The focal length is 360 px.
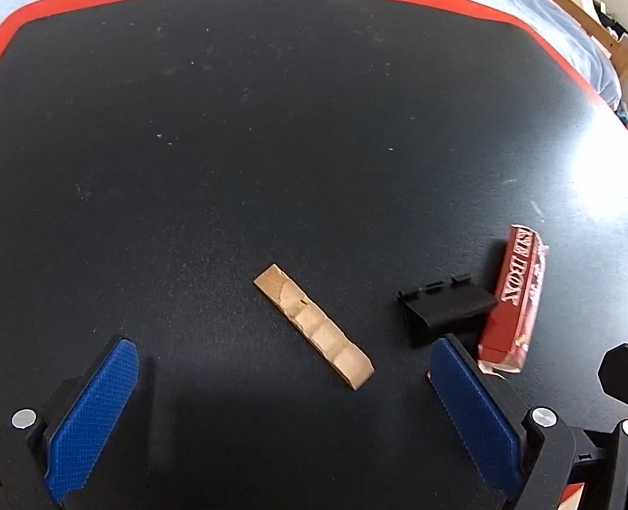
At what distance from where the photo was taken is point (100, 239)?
0.466 ft

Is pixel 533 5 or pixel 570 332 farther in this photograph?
pixel 533 5

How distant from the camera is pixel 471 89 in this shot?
253 mm

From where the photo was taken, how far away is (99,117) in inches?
6.87

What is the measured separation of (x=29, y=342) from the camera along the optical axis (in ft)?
0.374

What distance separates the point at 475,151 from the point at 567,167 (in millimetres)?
102

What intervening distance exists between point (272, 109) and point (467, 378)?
0.173m

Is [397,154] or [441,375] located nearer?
[441,375]

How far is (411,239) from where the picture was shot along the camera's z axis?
0.562 ft

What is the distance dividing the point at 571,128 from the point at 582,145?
21 mm

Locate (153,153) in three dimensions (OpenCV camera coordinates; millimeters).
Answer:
(-82, -52, 168)

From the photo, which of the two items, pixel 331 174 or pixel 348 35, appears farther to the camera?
pixel 348 35

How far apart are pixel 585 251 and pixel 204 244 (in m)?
0.236

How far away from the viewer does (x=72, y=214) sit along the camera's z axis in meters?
0.144

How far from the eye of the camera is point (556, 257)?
7.35 inches

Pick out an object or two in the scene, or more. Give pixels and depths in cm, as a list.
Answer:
- black table (220, 125): 18.4 cm

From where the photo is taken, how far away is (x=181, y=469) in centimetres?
10.8

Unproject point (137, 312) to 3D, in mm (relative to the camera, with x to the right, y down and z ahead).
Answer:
(-70, 23, 132)
